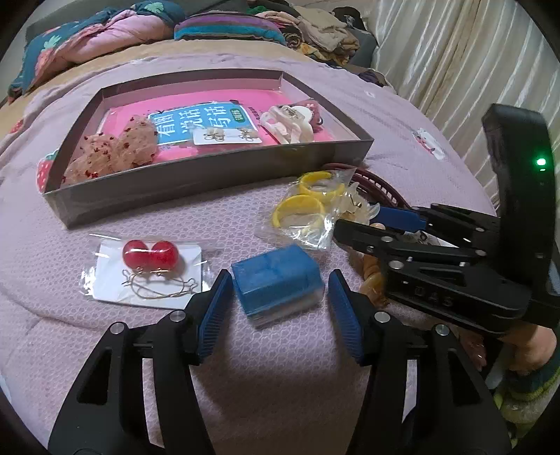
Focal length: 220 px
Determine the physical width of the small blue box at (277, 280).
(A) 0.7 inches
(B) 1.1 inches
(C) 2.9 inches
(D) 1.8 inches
D
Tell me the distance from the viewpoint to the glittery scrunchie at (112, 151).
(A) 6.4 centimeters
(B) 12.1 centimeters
B
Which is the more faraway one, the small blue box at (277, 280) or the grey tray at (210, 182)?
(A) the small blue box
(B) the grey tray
B
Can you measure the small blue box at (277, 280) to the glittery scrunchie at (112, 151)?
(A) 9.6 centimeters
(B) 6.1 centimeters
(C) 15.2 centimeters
C
